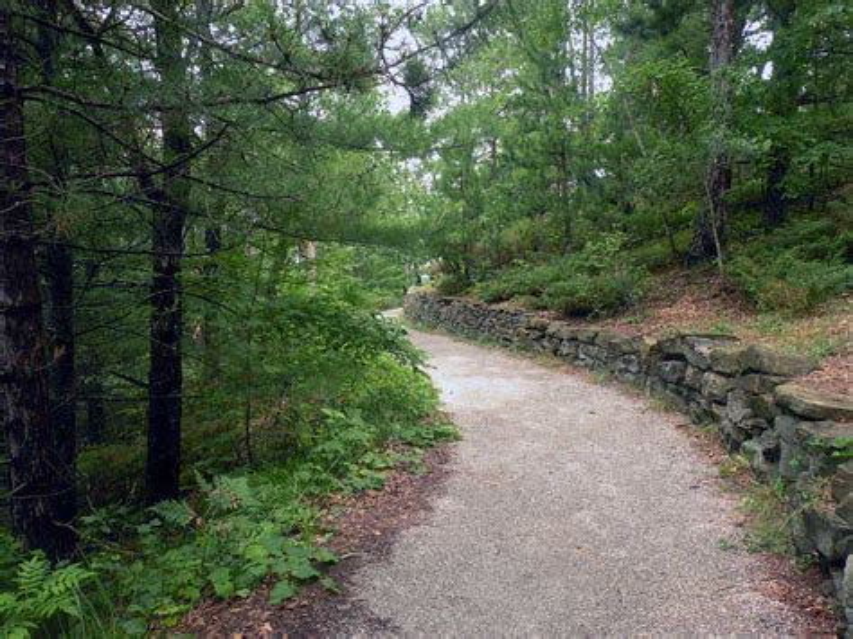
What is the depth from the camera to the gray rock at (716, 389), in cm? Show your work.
Edge pixels: (702, 378), (731, 387)
True span across the view: about 29.1 cm
Span in the image = sqrt((731 - 702)^2 + (387 - 378)^2) = 30 px
Focal length: about 530 px
Distance = focal length * true span / span in the image = 530 * 29.1 / 30 = 514.1 cm
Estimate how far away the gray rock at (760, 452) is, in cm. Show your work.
Edge pixels: (768, 429), (768, 476)
True span across the view: about 34.8 cm
Span in the image = 476 - 429 = 47 px
Distance = focal length * true span / span in the image = 530 * 34.8 / 47 = 392.4 cm
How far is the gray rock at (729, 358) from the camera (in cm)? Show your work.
Edge pixels: (710, 360), (741, 360)
True span across the view: about 28.8 cm
Span in the image = 741 - 710 = 31 px
Distance = focal length * true span / span in the image = 530 * 28.8 / 31 = 492.4 cm
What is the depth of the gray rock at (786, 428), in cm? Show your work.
Edge pixels: (787, 414), (787, 441)
True span across the view: about 18.4 cm
Span in the image = 441 - 414 = 27 px
Distance = focal length * true span / span in the image = 530 * 18.4 / 27 = 361.2 cm
